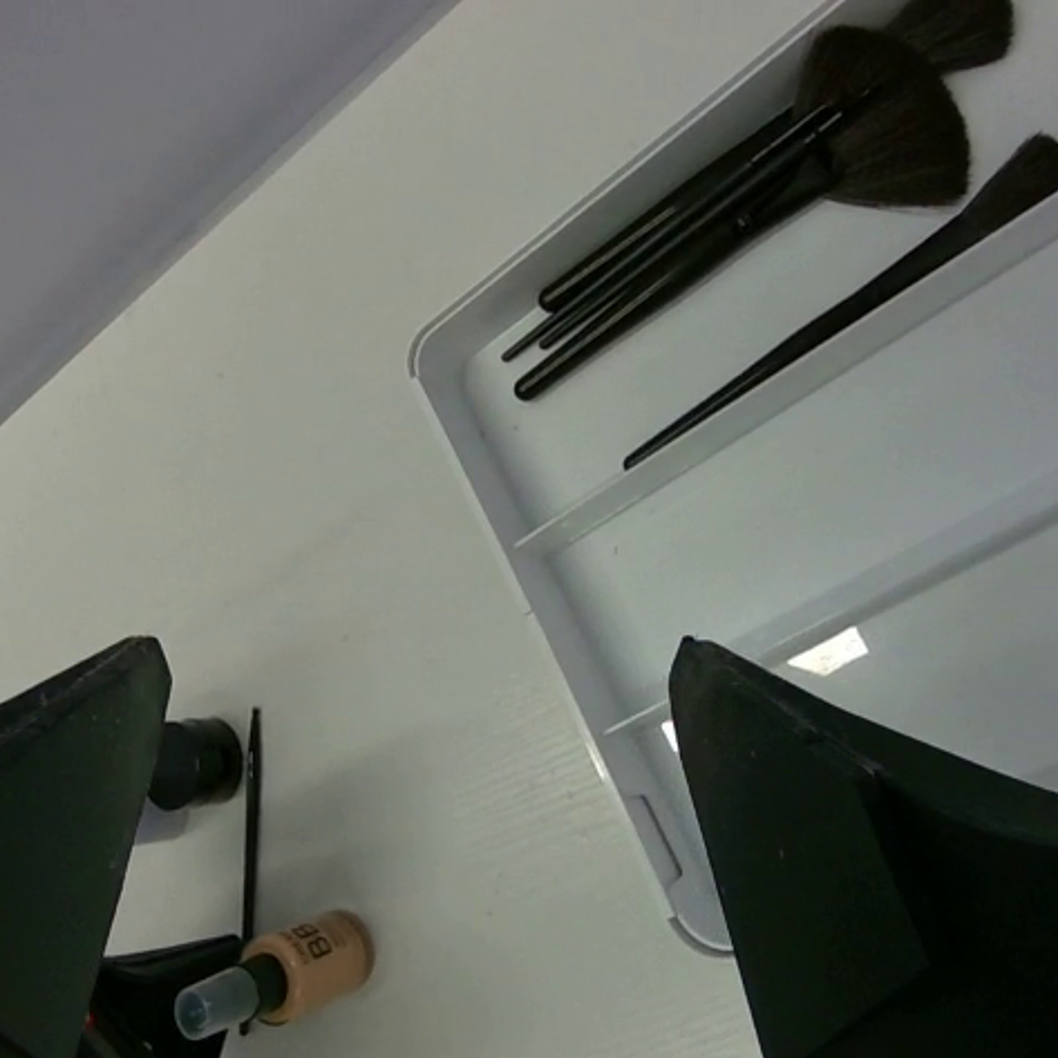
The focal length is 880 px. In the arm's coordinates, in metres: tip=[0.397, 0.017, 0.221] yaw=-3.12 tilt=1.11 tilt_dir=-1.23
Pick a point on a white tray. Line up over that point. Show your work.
White tray: at (839, 493)
Going straight down, the gripper lands at: (736, 666)
Offset right in the picture ≈ 0.040 m
Offset up in the picture ≈ 0.060 m
Picture right, in the arm's axes = (cos(yaw), sin(yaw)) = (cos(-3.12), sin(-3.12)) = (-1.000, -0.022)
Picture up, in the arm's axes = (-sin(yaw), cos(yaw)) = (0.022, -1.000)
Move = offset right × picture right + offset up × picture up = 0.040 × (-1.000, -0.022) + 0.060 × (0.022, -1.000) = (-0.039, -0.061) m
Target = tip + move = (0.397, 0.017) + (-0.039, -0.061) = (0.358, -0.044) m
Distance to move = √((-0.039)² + (-0.061)²) = 0.072 m
Lined up already (within 0.02 m)? 0.072 ≥ 0.02, so no
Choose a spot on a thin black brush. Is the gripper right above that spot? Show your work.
Thin black brush: at (1038, 168)
Going straight down, the gripper lands at: (736, 666)
Offset right in the picture ≈ 0.109 m
Offset up in the picture ≈ 0.159 m
Picture right, in the arm's axes = (cos(yaw), sin(yaw)) = (cos(-3.12), sin(-3.12)) = (-1.000, -0.022)
Picture up, in the arm's axes = (-sin(yaw), cos(yaw)) = (0.022, -1.000)
Move = offset right × picture right + offset up × picture up = 0.109 × (-1.000, -0.022) + 0.159 × (0.022, -1.000) = (-0.106, -0.161) m
Target = tip + move = (0.397, 0.017) + (-0.106, -0.161) = (0.291, -0.144) m
Distance to move = √((-0.106)² + (-0.161)²) = 0.193 m
Lined up (within 0.02 m)? 0.193 ≥ 0.02, so no
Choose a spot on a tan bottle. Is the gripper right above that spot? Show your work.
Tan bottle: at (294, 971)
Going straight down, the gripper lands at: (736, 666)
Offset right in the picture ≈ -0.173 m
Offset up in the picture ≈ -0.124 m
Picture right, in the arm's axes = (cos(yaw), sin(yaw)) = (cos(-3.12), sin(-3.12)) = (-1.000, -0.022)
Picture up, in the arm's axes = (-sin(yaw), cos(yaw)) = (0.022, -1.000)
Move = offset right × picture right + offset up × picture up = -0.173 × (-1.000, -0.022) + (-0.124) × (0.022, -1.000) = (0.170, 0.128) m
Target = tip + move = (0.397, 0.017) + (0.170, 0.128) = (0.567, 0.145) m
Distance to move = √(0.170² + 0.128²) = 0.213 m
Lined up (within 0.02 m)? 0.213 ≥ 0.02, so no
